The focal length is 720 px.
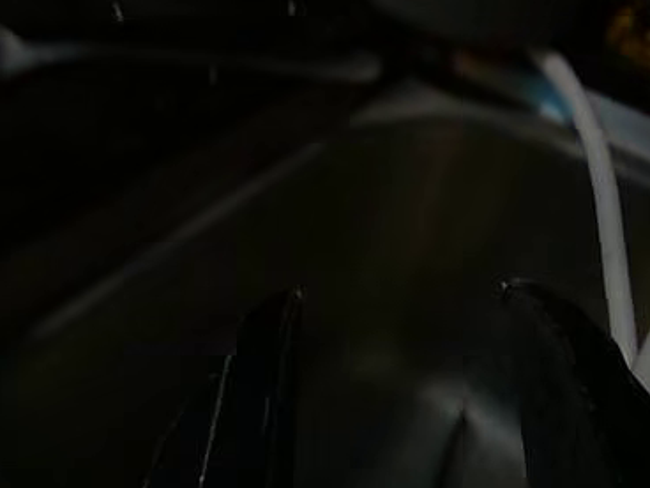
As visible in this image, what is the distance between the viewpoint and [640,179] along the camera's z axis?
0.330m

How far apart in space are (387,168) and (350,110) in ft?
0.114

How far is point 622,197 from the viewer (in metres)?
0.331

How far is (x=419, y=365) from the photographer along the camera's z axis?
40.3 cm

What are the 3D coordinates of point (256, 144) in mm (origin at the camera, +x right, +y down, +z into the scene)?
(-27, -40, 283)

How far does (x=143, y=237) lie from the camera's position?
242 mm

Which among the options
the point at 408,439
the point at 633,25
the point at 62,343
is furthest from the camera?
the point at 408,439

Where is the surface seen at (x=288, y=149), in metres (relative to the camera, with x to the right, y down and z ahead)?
(-0.015, -0.040, 0.297)

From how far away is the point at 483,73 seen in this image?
341 mm

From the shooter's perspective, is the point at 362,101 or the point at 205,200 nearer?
the point at 205,200

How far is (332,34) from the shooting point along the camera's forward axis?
34.2 centimetres

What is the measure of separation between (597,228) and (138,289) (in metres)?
0.210

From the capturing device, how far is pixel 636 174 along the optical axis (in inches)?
13.05

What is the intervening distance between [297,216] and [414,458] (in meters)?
0.179

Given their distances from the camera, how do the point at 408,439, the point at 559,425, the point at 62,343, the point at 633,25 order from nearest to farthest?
the point at 559,425, the point at 62,343, the point at 633,25, the point at 408,439

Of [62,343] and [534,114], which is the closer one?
[62,343]

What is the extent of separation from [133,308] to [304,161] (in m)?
0.101

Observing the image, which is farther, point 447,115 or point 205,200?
point 447,115

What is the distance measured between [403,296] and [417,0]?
0.150 m

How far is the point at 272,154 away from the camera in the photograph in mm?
289

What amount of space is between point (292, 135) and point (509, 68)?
0.118m

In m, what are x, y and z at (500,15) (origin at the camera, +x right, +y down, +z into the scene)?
(0.078, -0.102, 0.306)

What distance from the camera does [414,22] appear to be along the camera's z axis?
314 millimetres
